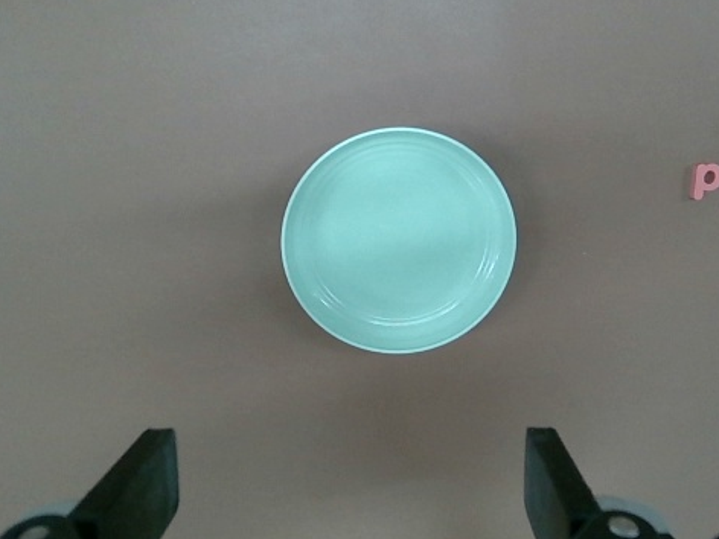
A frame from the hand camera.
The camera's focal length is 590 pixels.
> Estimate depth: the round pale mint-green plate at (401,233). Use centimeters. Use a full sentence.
The round pale mint-green plate sits 51.7 cm from the camera.
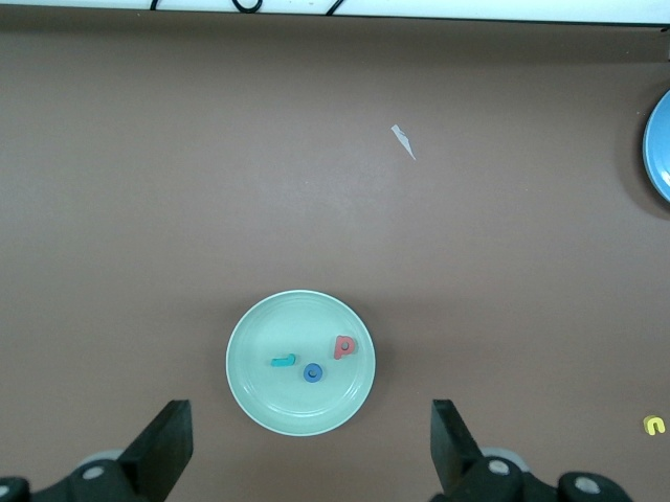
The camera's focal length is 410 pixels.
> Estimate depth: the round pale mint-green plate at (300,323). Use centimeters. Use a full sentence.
The round pale mint-green plate at (300,323) sits 55.7 cm from the camera.
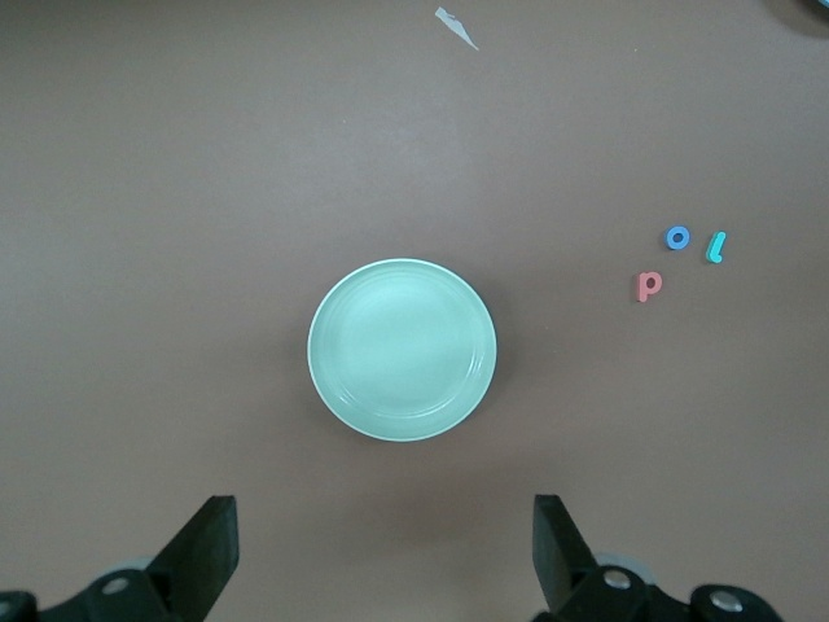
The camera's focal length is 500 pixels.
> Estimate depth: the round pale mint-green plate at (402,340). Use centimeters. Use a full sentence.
The round pale mint-green plate sits 54.7 cm from the camera.
